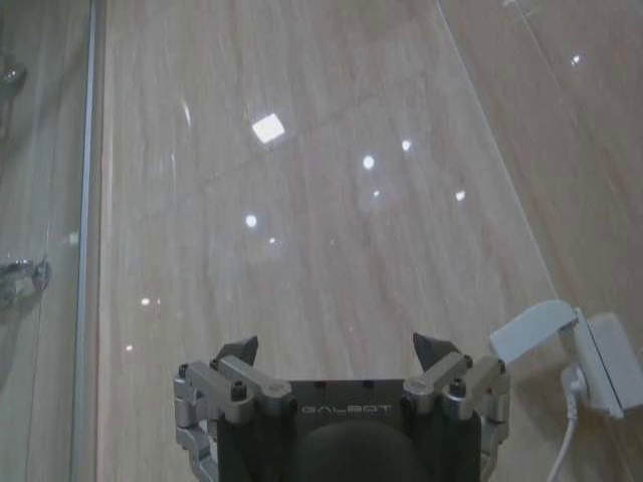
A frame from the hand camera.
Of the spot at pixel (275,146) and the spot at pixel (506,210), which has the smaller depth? It's the spot at pixel (506,210).
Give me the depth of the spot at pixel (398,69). About 31.0 inches from the camera.
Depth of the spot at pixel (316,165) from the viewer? Roughly 31.3 inches from the viewpoint.
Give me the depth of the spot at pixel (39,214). It's roughly 39.6 inches from the lens.
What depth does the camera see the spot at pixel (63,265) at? Estimated at 36.2 inches.
